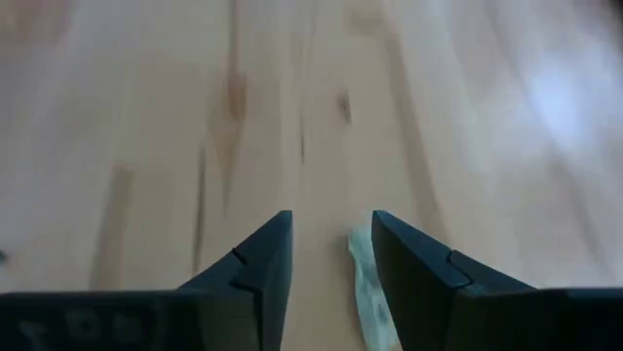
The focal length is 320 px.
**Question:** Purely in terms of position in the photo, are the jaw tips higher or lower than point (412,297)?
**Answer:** The jaw tips are higher in the photo.

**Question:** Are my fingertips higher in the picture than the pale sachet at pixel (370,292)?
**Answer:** Yes.

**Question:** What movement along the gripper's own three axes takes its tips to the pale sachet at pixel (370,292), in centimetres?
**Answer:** Measured from the fingertips in the gripper frame, the pale sachet at pixel (370,292) lies 2.0cm right, 5.3cm down and 2.9cm forward.

